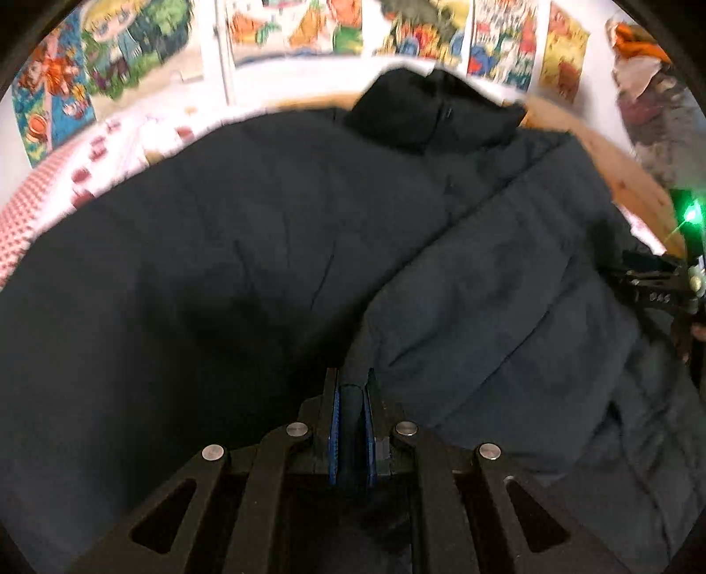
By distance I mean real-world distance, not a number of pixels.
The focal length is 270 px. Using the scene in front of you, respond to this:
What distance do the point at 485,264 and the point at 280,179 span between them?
153 millimetres

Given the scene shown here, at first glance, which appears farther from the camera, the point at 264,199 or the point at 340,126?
the point at 340,126

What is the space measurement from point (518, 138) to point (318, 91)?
0.399 metres

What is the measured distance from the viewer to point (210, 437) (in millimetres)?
111

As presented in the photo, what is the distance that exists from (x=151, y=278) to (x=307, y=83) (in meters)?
0.521

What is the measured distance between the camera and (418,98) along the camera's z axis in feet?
0.615

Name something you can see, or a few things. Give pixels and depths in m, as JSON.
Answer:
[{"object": "large dark puffy jacket", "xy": [265, 247], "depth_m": 0.148}]

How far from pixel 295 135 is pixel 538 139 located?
13.26 inches

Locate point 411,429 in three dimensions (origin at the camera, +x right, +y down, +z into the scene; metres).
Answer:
(0.020, 0.040, 0.081)

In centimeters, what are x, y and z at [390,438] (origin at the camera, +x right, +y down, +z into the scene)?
(1.3, 4.2, 7.9)

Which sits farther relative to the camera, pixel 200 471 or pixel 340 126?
pixel 340 126

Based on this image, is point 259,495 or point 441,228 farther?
point 441,228

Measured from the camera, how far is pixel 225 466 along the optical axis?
0.064m

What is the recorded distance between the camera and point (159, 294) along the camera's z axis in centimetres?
12.7

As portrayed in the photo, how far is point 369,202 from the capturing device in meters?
0.182

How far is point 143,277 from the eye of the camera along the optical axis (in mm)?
125

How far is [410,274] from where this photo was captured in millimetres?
159

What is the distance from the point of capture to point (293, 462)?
0.069 metres
